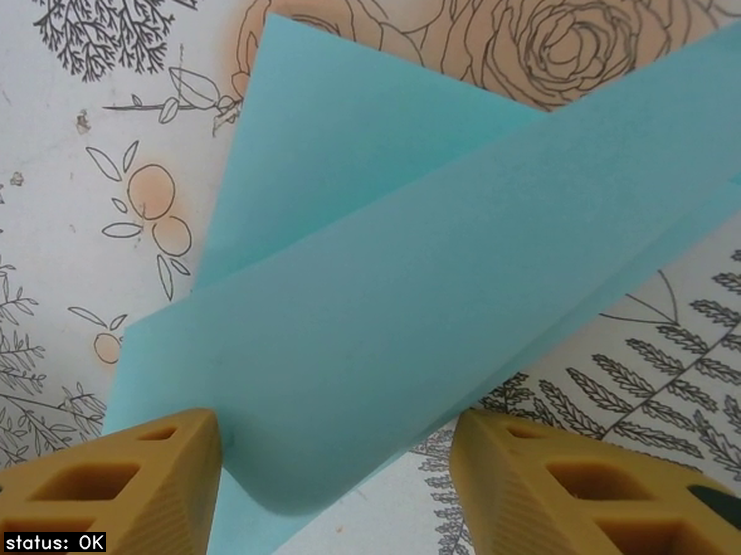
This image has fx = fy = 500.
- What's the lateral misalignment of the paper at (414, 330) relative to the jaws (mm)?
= right by 11
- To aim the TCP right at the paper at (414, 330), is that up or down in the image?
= up
